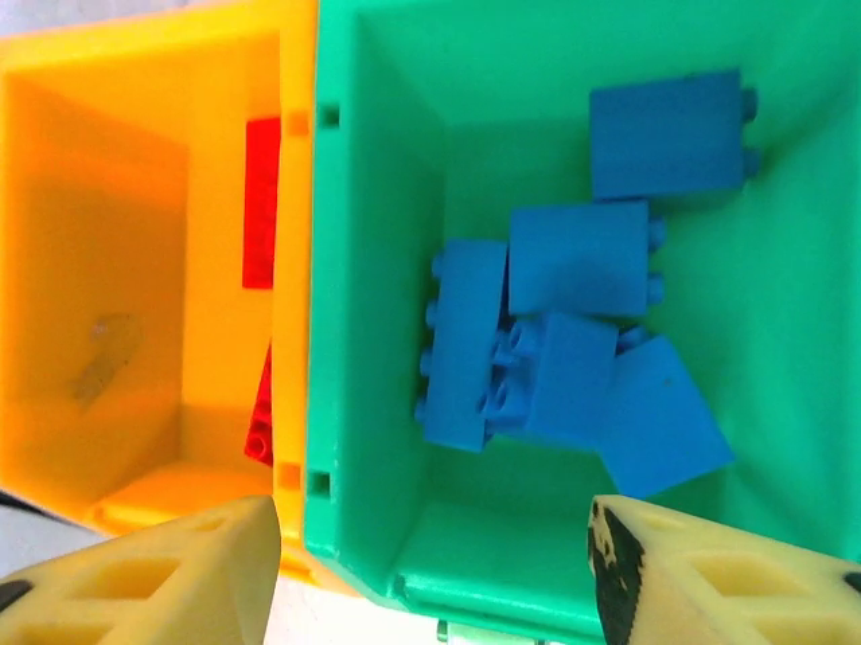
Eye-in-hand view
**In the camera image, if the gripper moves a little to the right, is it moving toward or away from the square blue lego @ (665, 137)? Format: JSON**
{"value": "toward"}

**Suppose the gripper picks items starting from the bottom of the frame and working up. Which of the square blue lego @ (665, 137) or the blue brick @ (579, 261) does it pick first? Format: JSON**
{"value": "the blue brick"}

